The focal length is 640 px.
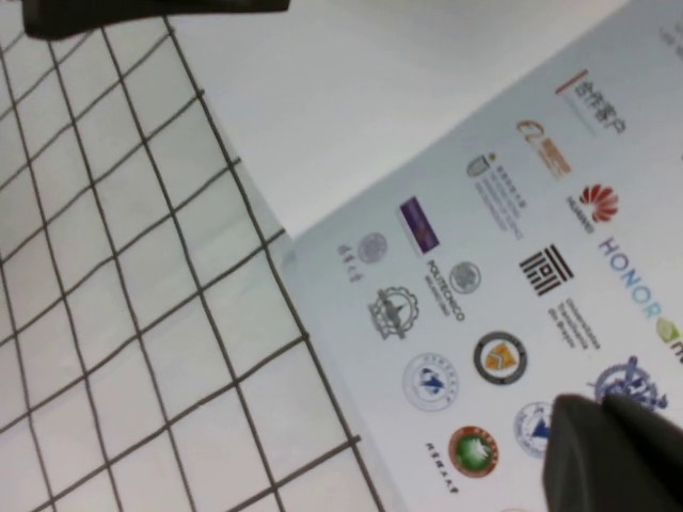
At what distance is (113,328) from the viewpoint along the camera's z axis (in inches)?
13.46

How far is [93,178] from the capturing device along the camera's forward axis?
14.48 inches

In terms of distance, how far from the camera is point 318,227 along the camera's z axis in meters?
0.293

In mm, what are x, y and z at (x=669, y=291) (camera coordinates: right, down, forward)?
(116, 9, 224)

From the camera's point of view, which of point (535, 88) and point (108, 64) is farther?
point (108, 64)

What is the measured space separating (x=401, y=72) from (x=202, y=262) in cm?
13.3

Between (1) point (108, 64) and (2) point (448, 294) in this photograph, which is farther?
(1) point (108, 64)

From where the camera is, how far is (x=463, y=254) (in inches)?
10.22

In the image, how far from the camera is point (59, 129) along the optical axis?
15.31 inches

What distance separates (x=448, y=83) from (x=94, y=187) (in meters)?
0.210

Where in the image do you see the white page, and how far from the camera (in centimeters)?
(352, 97), 29.7 centimeters

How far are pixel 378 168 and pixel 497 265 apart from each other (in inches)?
2.73

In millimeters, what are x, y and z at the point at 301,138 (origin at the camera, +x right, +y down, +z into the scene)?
(-15, -61, 306)

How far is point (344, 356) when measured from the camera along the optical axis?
0.907 ft

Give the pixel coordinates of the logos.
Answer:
(464, 277)

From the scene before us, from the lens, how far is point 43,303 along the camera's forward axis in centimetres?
36.9

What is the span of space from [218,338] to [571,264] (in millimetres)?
163

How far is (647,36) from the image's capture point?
240 millimetres
